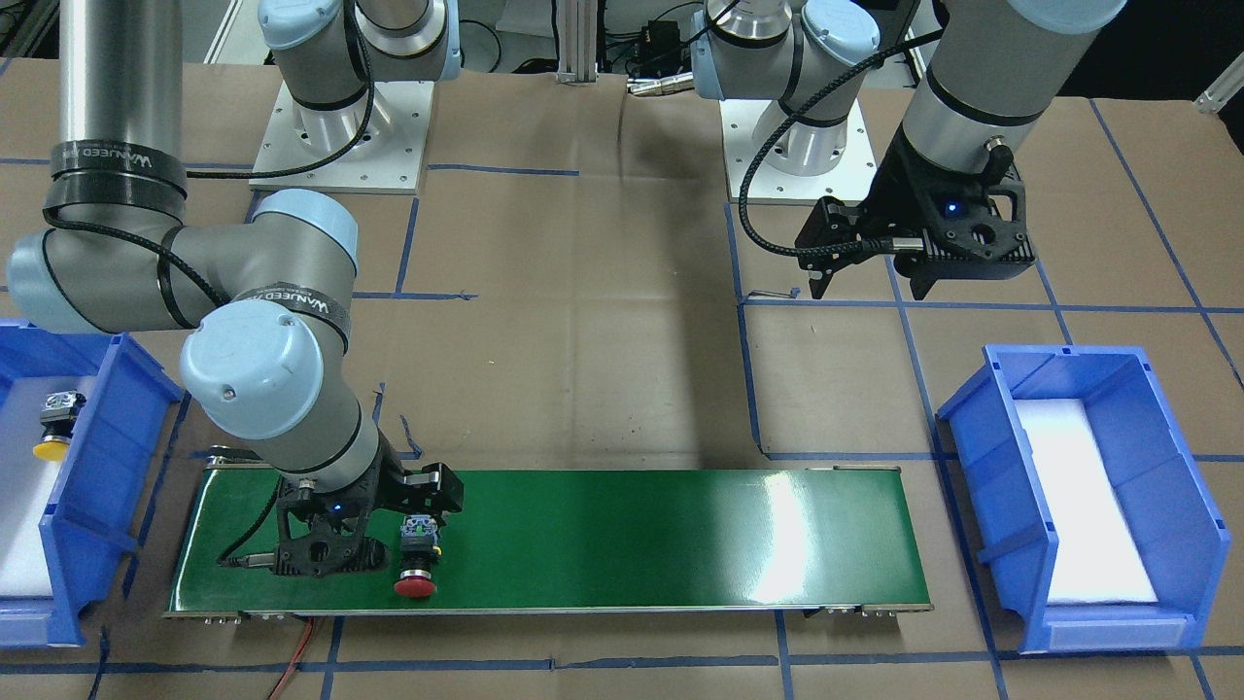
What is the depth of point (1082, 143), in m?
1.200
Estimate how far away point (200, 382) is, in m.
0.395
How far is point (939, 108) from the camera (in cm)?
41.6
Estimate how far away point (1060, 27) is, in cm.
35.1
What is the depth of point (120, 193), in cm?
47.1
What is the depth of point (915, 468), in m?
0.868
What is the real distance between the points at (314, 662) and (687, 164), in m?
0.861
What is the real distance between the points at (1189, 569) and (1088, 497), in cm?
12.0
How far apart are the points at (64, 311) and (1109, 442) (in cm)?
107.4
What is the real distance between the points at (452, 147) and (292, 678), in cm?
78.5
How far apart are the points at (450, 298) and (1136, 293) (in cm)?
103.2
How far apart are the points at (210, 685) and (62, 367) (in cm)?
43.0
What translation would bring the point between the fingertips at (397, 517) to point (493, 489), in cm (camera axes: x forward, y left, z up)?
7.8, -8.2, 1.3
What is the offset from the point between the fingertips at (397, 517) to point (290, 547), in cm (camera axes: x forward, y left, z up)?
-17.6, 2.1, 2.0
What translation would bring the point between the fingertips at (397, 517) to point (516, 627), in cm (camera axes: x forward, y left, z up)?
6.7, -11.0, -13.7
